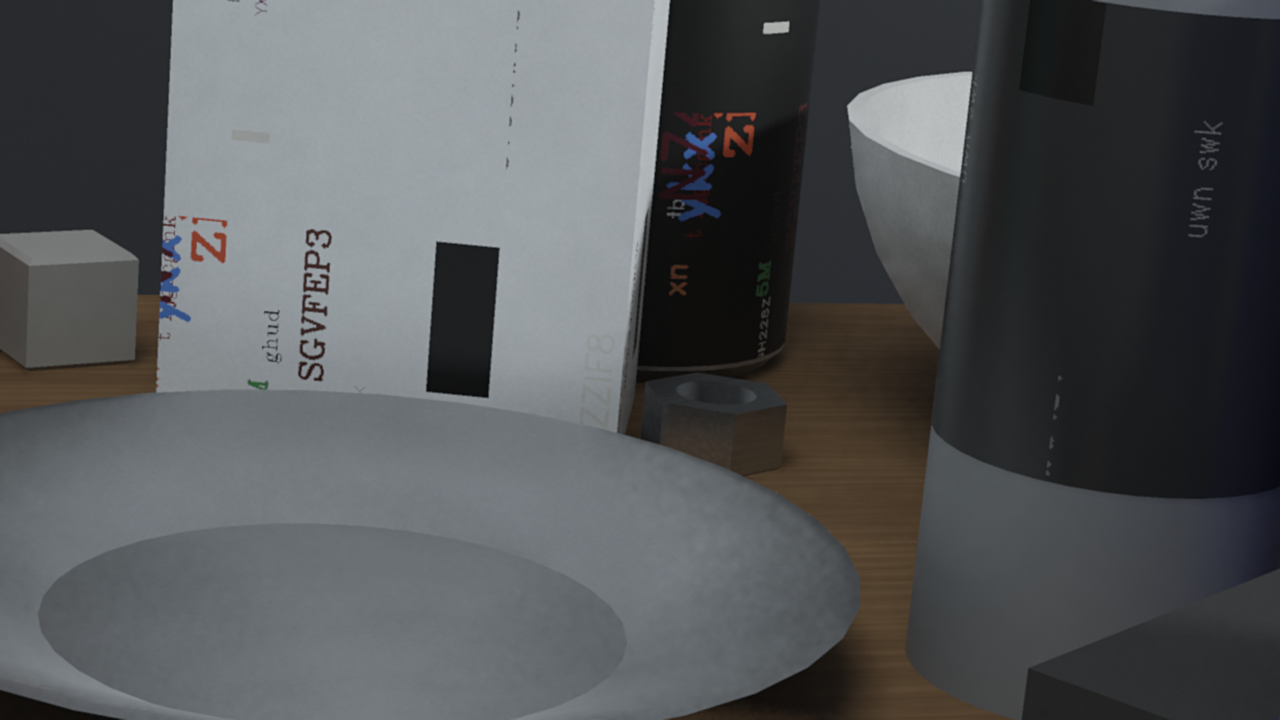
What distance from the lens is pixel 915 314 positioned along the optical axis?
0.583m

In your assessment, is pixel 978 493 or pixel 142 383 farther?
pixel 142 383

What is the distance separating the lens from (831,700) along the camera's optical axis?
458 millimetres

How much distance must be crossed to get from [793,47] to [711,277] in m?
0.053

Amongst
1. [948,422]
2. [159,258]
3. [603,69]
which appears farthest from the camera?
[159,258]

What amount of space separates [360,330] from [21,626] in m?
0.125

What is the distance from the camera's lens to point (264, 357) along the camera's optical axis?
554mm

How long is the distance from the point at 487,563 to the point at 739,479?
0.048 metres

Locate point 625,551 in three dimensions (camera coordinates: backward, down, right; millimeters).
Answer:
(-494, 33, -2)

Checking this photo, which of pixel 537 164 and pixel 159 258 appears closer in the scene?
pixel 537 164

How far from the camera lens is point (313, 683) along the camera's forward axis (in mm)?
435

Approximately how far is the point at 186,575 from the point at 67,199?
0.477 metres

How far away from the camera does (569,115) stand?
1.764ft

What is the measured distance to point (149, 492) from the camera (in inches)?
19.76

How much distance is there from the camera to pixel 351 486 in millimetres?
516

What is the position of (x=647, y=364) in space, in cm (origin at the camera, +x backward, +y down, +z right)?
(-62.5, 0.1, 0.2)

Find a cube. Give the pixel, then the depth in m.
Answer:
(67, 300), 0.597 m

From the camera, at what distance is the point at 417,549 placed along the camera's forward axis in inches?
19.64
